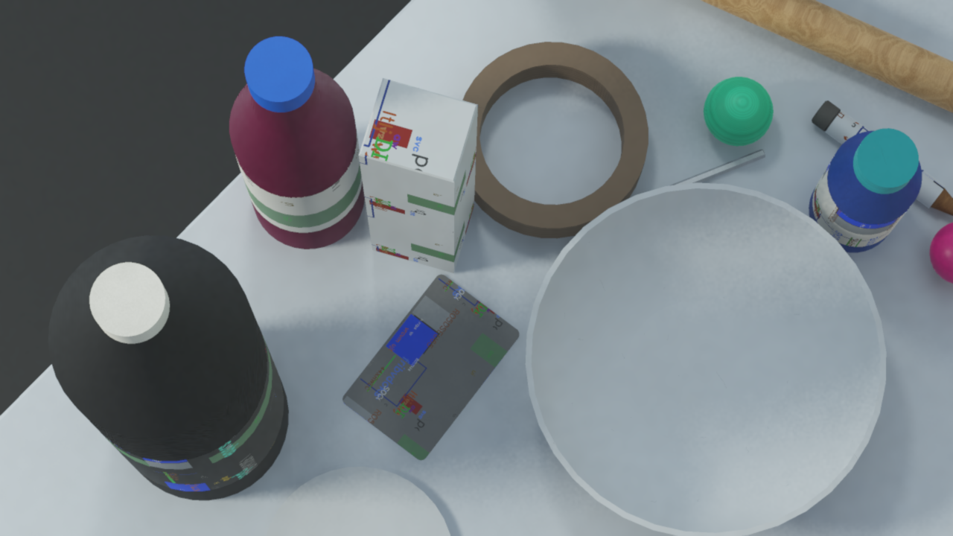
The ball at (738, 111) — depth? Answer in metres.
1.28 m from the camera.
In this picture, how far from the camera is the point at (195, 32)? Answer in metres.
The point at (195, 32) sits about 1.96 m away.
Distance of the bowl at (706, 360) from the lens? Answer in metres.
That's 1.29 m.
Quick one: depth of the point at (497, 362)? Answer in metres.
Somewhere near 1.29 m.
Find the distance between the card at (430, 367) and the camera. Answer in metres.
That's 1.29 m.
